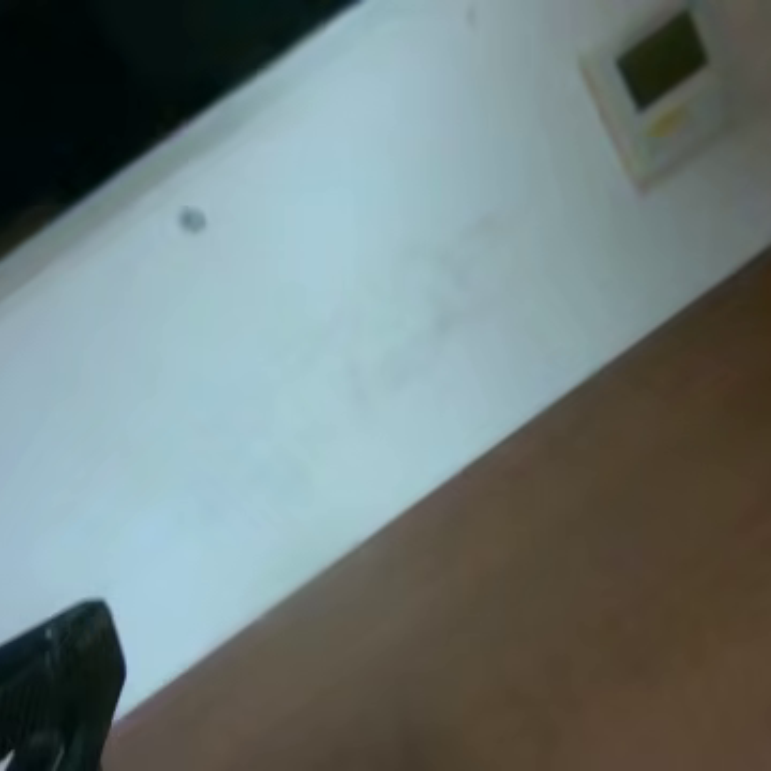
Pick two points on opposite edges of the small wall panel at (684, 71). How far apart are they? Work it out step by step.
Physical size ≈ 13.3 cm
Edges: (606, 128), (728, 40)
Size in pixels = √((728 − 606)² + (128 − 40)²) = 150 px
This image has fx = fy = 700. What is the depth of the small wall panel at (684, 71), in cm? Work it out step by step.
Depth = focal length × physical size / size in pixels = 700 × 13.3 / 150 = 62.1 cm
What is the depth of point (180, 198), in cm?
54.1
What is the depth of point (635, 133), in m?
0.62
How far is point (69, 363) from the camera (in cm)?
56.0
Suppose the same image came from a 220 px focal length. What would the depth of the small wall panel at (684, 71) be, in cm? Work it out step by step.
Depth = focal length × physical size / size in pixels = 220 × 13.3 / 150 = 19.5 cm
